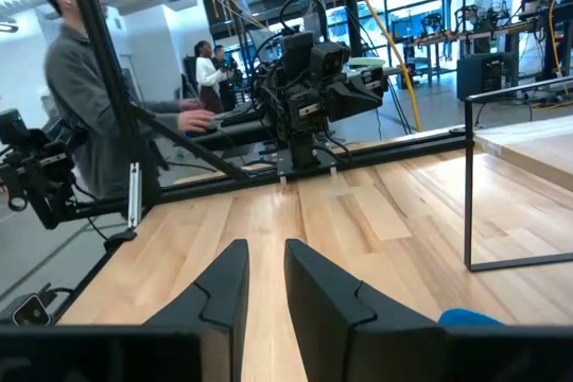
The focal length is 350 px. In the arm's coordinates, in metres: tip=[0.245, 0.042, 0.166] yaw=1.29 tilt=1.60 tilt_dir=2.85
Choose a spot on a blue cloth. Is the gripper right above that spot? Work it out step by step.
Blue cloth: pixel (456, 316)
Going straight down, the gripper lands: below the picture
Offset right in the picture: about 0.142 m
Offset up in the picture: about 0.144 m
Picture right, in the arm's axes = (cos(yaw), sin(yaw)) = (cos(1.29), sin(1.29)) = (0.277, 0.961)
Picture up, in the arm's axes = (-sin(yaw), cos(yaw)) = (-0.961, 0.277)
Move = offset right * picture right + offset up * picture up = 0.142 * (0.277, 0.961) + 0.144 * (-0.961, 0.277) = (-0.099, 0.176) m
Target = tip + move = (0.245, 0.042) + (-0.099, 0.176) = (0.146, 0.218) m
Distance to move = sqrt((-0.099)^2 + 0.176^2) = 0.202 m
Lined up (within 0.02 m)? 0.202 >= 0.02, so no
